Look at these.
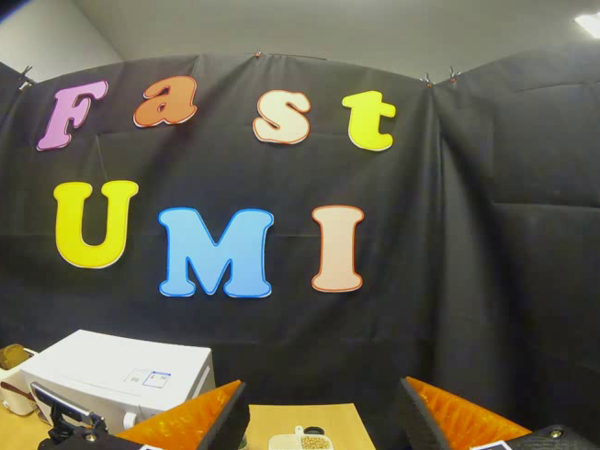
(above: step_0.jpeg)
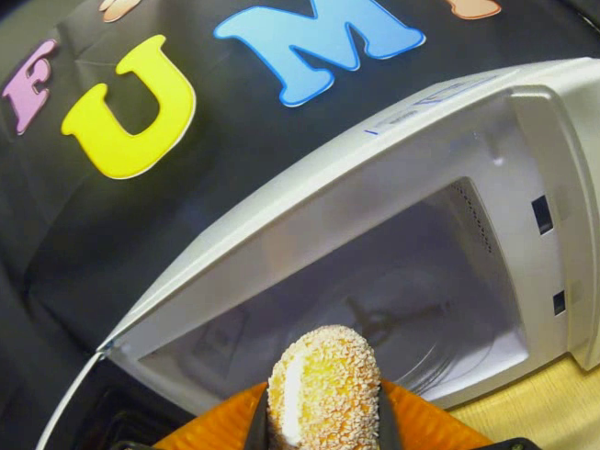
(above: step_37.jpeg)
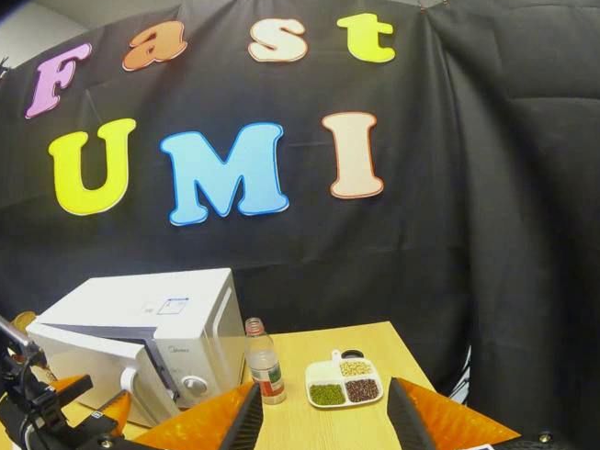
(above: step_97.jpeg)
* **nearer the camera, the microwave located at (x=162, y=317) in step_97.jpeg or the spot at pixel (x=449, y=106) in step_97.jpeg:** the microwave located at (x=162, y=317) in step_97.jpeg
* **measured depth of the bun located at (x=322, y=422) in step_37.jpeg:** 88mm
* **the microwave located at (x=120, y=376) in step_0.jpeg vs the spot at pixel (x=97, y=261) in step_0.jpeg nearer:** the microwave located at (x=120, y=376) in step_0.jpeg
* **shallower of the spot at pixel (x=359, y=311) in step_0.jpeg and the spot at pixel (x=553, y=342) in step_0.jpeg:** the spot at pixel (x=553, y=342) in step_0.jpeg
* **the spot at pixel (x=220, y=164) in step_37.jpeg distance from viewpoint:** 551mm
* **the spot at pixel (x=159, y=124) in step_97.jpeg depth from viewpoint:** 770mm
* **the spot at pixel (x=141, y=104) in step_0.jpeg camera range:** 862mm
